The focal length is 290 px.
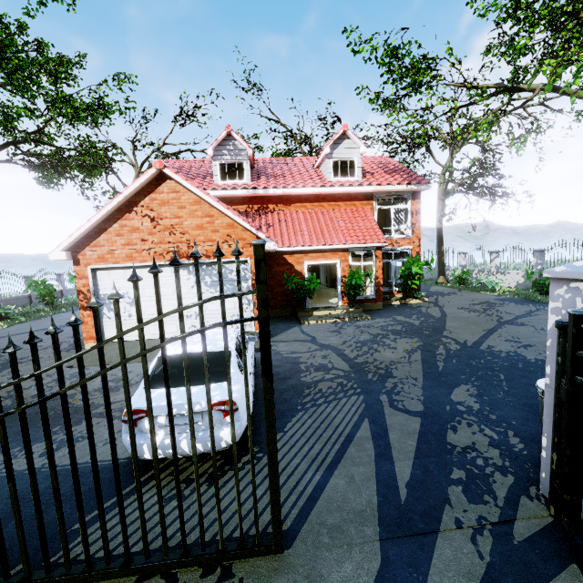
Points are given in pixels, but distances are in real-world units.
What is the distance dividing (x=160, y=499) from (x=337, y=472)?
2.20 meters

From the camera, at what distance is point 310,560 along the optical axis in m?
2.72

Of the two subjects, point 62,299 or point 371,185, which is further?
point 62,299

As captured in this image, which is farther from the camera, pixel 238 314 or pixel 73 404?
pixel 238 314

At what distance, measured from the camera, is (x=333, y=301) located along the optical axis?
15.9 m

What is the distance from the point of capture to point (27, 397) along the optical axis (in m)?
6.56

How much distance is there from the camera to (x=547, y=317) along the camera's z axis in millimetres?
11305

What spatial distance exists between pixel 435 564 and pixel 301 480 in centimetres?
158

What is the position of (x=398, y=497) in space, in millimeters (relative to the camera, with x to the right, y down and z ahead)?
(1234, 2379, 3361)

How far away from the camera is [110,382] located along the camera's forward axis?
23.6 ft

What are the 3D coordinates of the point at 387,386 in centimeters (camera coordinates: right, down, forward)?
(203, 201, 617)

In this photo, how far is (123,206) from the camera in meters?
9.27

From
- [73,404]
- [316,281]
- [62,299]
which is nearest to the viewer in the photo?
[73,404]

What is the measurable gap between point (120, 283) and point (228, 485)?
8.13 m

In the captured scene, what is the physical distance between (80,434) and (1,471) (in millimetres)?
984

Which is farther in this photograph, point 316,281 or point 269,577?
point 316,281

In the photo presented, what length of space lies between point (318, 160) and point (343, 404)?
49.1 ft

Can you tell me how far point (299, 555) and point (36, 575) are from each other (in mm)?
2320

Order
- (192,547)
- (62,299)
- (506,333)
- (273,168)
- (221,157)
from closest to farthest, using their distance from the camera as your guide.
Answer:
(192,547), (506,333), (221,157), (273,168), (62,299)

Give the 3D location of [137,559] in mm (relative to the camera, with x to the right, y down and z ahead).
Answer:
(-1404, 2439, 2650)

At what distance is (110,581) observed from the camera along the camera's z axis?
263 cm

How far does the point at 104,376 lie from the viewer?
2.42m

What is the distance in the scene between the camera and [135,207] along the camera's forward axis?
30.6 ft
